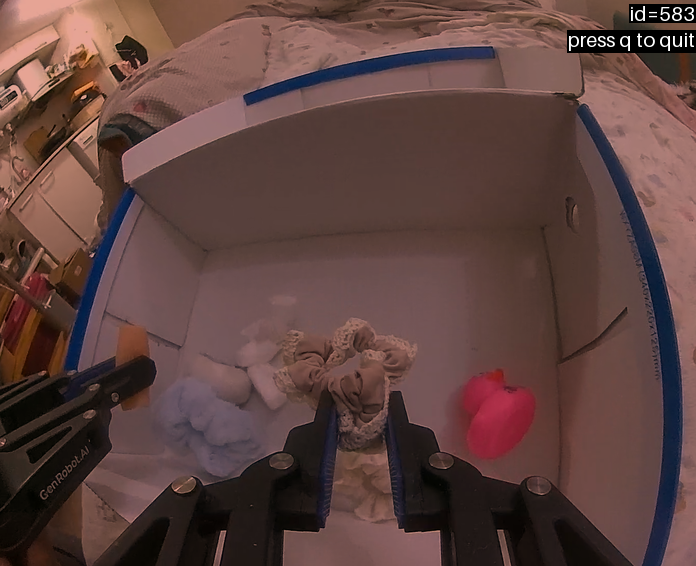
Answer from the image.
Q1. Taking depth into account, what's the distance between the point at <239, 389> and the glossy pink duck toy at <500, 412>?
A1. Best guess: 17.4 cm.

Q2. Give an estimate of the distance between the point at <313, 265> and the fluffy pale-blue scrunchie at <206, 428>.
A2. I get 15.5 cm.

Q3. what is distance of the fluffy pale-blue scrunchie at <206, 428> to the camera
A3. 18.5 cm, roughly.

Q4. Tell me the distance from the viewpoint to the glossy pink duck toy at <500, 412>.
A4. 14.0 cm.

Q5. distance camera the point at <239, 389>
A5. Approximately 21.1 cm.

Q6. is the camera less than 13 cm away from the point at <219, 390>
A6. Nope

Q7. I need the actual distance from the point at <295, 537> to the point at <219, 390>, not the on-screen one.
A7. Approximately 12.0 cm.

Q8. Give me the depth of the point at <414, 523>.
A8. Close to 5.8 cm.

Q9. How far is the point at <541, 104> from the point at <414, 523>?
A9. roughly 19.4 cm

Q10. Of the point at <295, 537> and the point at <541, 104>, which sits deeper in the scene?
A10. The point at <295, 537>, by depth.

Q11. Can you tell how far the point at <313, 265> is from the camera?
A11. The point at <313, 265> sits about 26.8 cm away.

